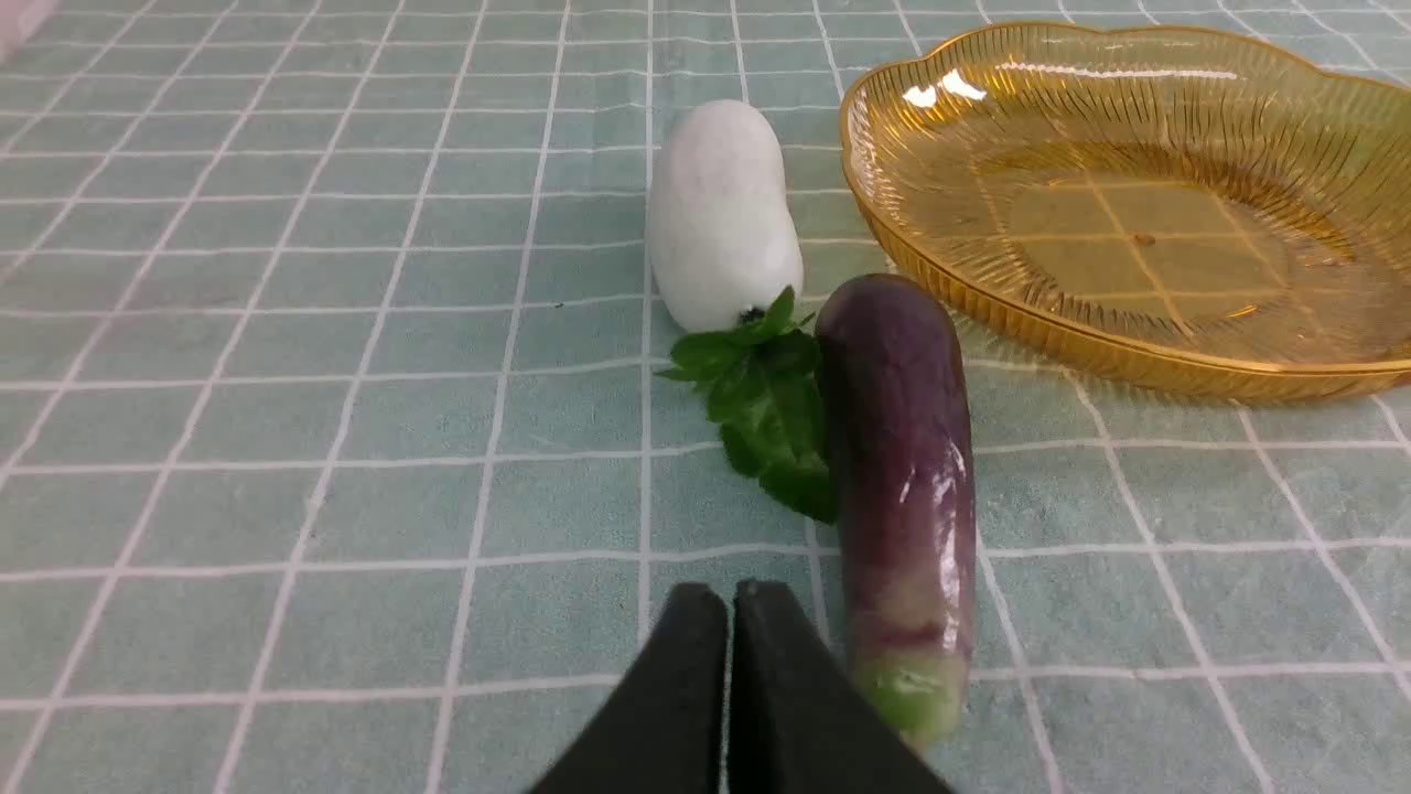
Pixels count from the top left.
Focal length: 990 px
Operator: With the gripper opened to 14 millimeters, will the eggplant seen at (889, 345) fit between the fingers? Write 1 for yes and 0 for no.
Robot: 0
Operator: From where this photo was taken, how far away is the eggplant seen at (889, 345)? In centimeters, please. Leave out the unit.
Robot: 26.8
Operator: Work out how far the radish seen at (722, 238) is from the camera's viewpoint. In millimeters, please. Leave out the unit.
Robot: 298
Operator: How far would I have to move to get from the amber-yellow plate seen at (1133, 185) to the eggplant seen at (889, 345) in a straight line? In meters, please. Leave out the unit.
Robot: 0.212
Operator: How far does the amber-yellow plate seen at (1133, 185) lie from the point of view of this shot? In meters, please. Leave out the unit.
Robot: 0.418
